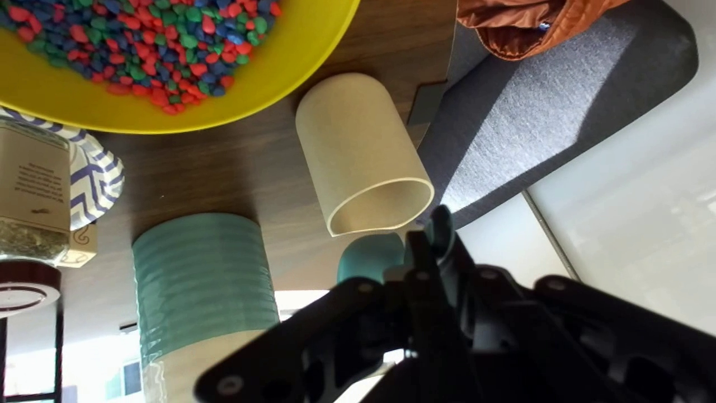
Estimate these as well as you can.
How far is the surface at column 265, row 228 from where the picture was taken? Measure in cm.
50
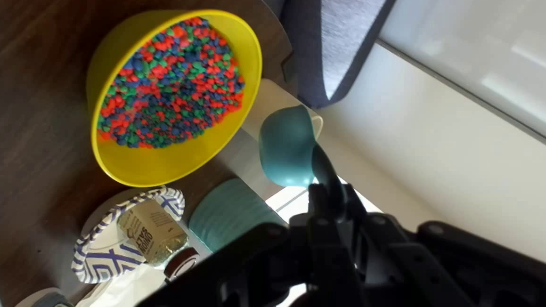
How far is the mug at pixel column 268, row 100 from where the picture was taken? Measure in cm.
46
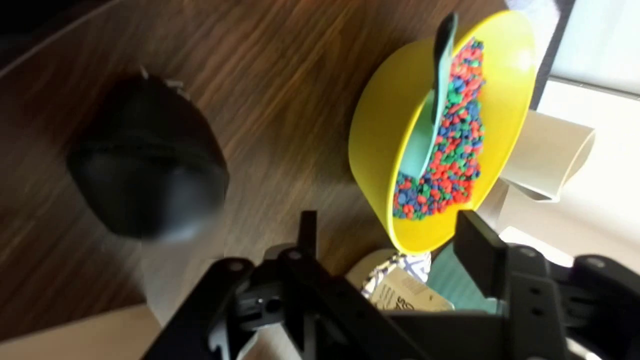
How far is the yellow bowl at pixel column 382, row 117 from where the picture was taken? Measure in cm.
23
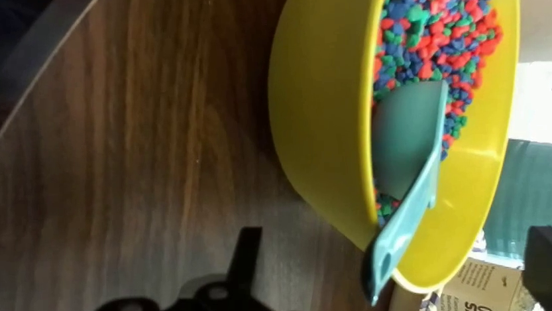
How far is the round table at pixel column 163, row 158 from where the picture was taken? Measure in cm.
17
